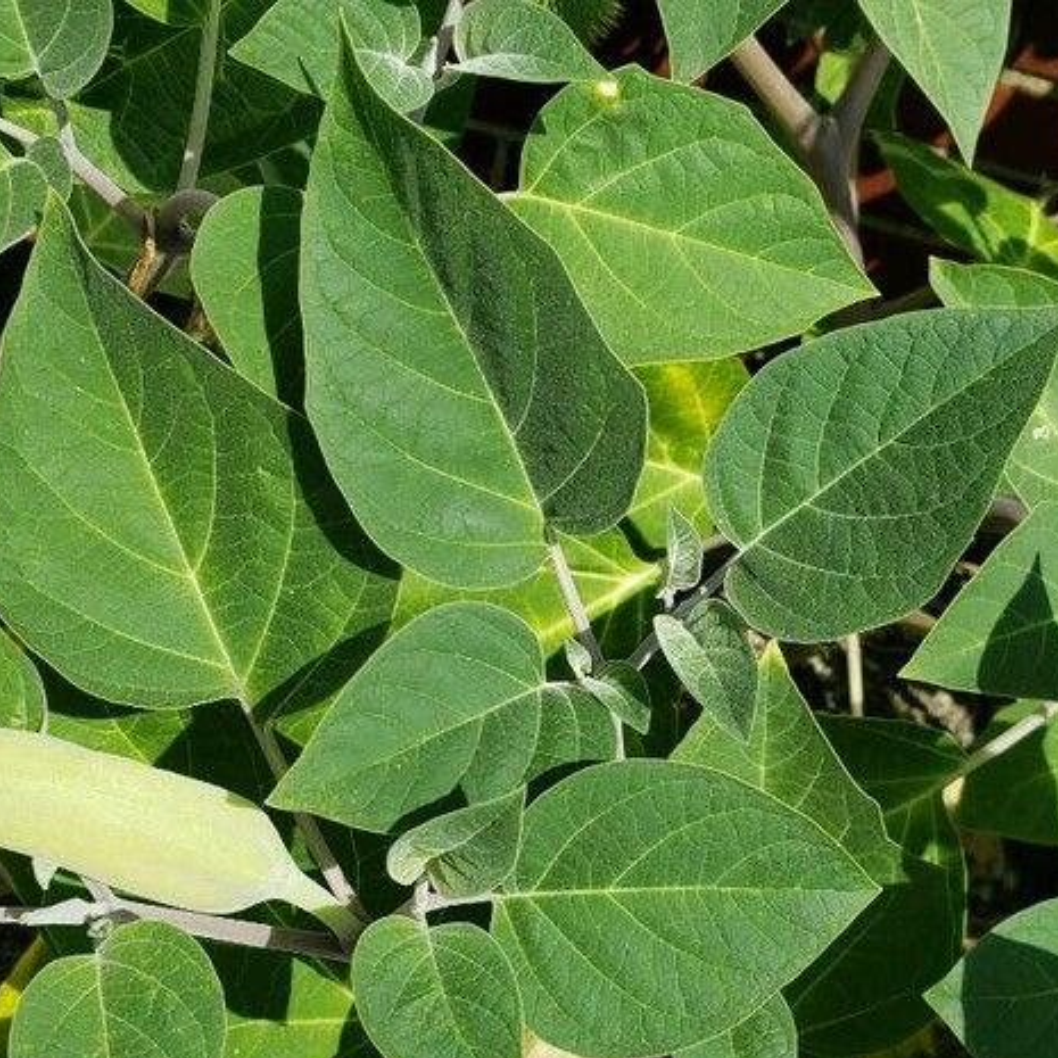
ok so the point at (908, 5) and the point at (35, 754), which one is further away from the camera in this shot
point at (908, 5)
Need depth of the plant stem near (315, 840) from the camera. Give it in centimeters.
69.6
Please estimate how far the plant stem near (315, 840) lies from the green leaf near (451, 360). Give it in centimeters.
12.7
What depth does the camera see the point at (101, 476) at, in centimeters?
66.9
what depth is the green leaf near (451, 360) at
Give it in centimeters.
65.5
